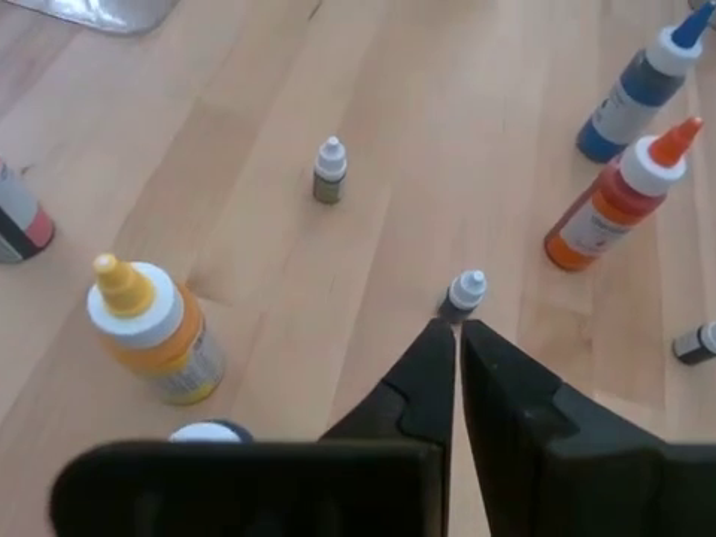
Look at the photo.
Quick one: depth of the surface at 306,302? 27.4 cm from the camera.
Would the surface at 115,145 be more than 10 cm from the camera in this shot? yep
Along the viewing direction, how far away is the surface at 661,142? 21.9 cm or so.
